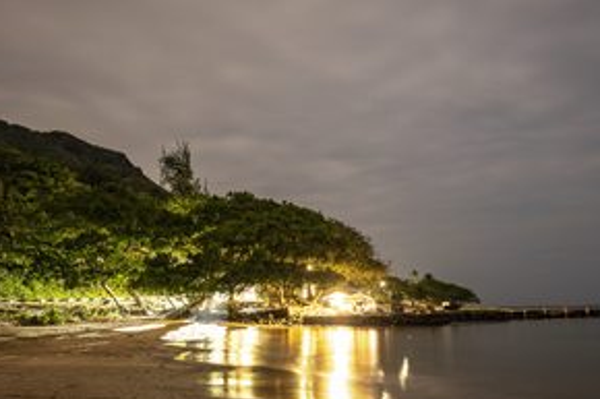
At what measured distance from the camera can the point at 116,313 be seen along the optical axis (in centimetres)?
3667

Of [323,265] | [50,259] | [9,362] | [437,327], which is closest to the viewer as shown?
[9,362]

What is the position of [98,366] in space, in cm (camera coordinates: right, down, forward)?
(-514, 427, 1345)

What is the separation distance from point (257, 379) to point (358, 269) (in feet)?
104

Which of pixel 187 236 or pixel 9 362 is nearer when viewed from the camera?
pixel 9 362

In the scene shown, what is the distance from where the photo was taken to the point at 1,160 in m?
29.8

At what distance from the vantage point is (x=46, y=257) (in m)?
29.9

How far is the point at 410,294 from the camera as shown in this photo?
7146 centimetres

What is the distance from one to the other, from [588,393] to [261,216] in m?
24.9

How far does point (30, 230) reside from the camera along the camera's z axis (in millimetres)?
28329

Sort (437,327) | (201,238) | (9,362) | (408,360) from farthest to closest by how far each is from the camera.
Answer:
(437,327) → (201,238) → (408,360) → (9,362)

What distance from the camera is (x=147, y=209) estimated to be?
35.1 m

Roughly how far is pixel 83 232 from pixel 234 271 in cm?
1055

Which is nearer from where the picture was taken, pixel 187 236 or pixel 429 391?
pixel 429 391

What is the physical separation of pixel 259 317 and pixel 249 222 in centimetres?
837

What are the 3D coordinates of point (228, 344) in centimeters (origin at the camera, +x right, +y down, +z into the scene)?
(-321, 645, 2375)

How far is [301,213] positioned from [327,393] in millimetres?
30399

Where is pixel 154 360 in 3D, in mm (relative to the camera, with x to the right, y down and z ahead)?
(-4257, 4701, 15452)

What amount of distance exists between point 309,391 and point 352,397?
102 cm

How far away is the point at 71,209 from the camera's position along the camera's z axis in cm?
3179

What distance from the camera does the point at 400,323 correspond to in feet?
168

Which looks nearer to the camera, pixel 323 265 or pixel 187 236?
pixel 187 236

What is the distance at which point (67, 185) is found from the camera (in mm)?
32797
